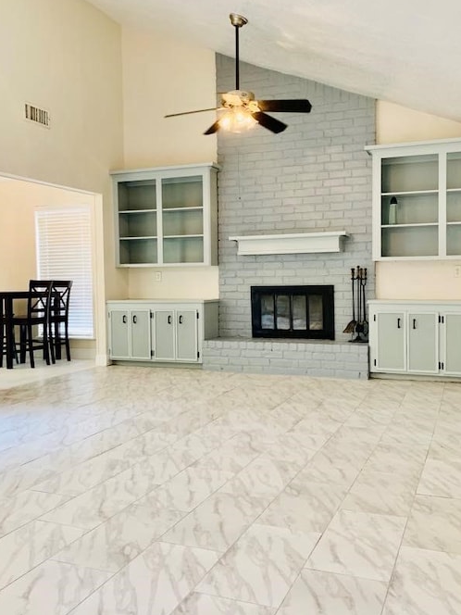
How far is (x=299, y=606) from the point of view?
77.4 inches

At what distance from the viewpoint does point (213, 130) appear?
5.39 meters

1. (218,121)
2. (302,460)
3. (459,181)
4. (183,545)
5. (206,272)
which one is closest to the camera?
(183,545)

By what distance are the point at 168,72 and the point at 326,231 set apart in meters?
2.91

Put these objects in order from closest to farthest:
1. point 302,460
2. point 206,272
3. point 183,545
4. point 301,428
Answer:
point 183,545
point 302,460
point 301,428
point 206,272

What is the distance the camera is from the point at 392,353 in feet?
20.2

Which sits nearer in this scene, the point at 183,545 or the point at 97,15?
the point at 183,545

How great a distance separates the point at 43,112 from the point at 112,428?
369 centimetres

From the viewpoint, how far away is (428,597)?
79.6 inches

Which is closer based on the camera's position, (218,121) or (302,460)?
(302,460)

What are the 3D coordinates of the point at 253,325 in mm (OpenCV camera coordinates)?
(276, 222, 7297)

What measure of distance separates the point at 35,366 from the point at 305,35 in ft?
16.7

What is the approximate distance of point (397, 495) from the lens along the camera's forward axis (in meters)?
2.96

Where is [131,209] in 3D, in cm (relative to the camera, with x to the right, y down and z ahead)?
(-129, -128, 773)

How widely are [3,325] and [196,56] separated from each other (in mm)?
4324

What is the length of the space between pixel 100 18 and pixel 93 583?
6906mm

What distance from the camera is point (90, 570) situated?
2197 millimetres

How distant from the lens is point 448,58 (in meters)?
4.33

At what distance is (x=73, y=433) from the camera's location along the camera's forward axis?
416cm

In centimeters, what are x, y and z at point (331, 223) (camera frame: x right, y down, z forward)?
(117, -97, 690)

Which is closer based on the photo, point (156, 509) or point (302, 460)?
point (156, 509)

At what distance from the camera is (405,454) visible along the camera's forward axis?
3.66m

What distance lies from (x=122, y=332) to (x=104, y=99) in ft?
9.56
